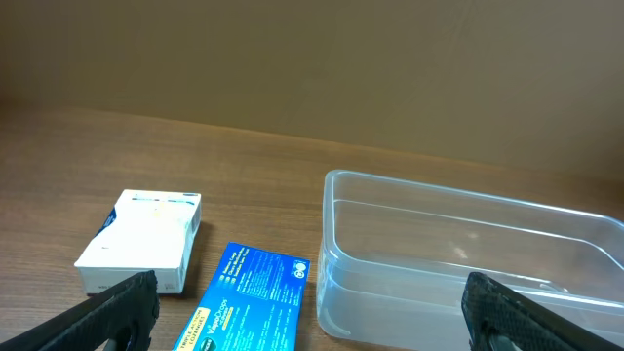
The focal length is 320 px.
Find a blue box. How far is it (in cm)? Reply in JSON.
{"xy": [246, 316], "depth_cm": 23.7}
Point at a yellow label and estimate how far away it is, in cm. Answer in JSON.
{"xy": [198, 321], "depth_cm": 22.7}
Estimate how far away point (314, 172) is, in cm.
50.9
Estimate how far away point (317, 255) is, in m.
0.347
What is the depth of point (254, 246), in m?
0.346
